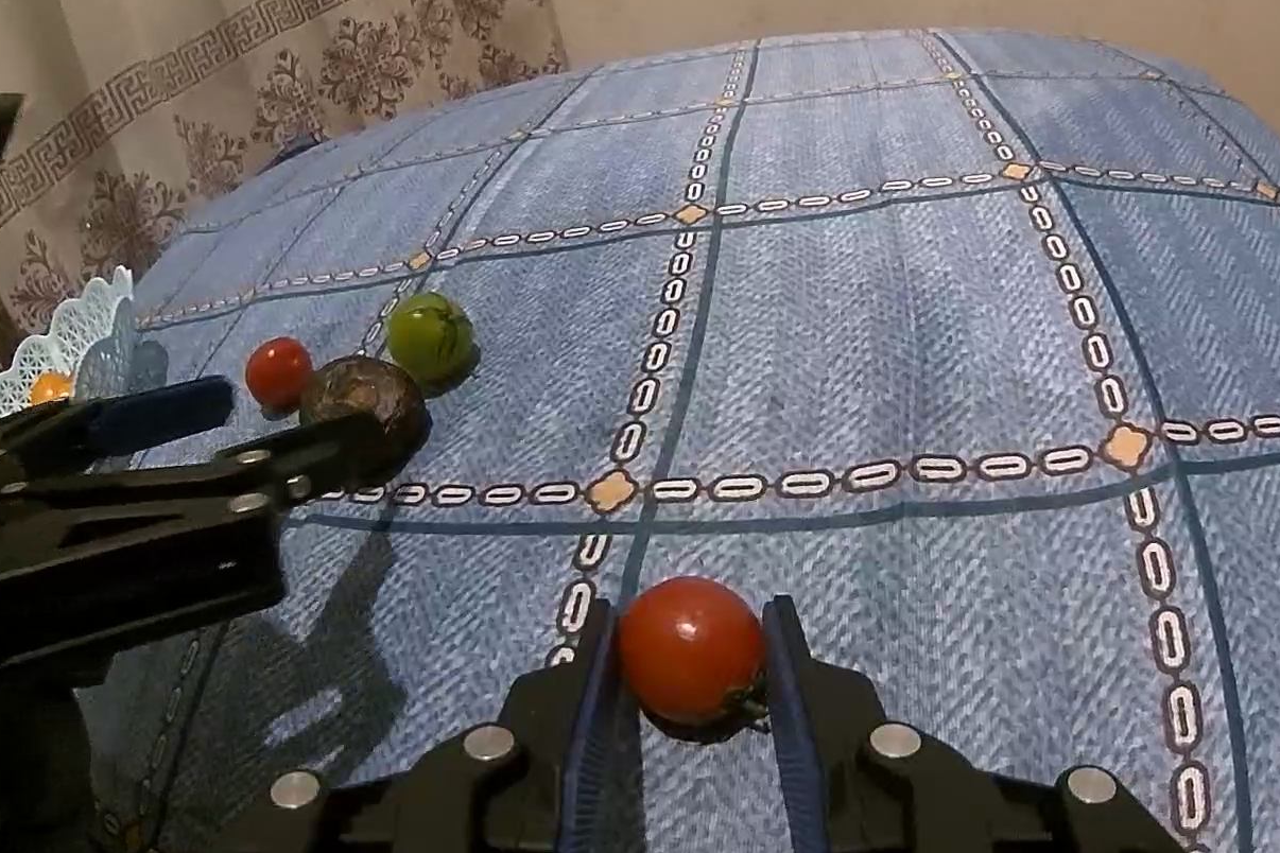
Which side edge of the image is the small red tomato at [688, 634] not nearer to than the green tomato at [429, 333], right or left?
Left.
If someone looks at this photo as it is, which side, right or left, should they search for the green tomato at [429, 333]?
Left.
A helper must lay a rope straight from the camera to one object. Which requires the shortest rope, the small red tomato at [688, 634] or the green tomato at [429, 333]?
The small red tomato.
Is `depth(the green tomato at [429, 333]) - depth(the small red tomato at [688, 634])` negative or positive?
Positive.
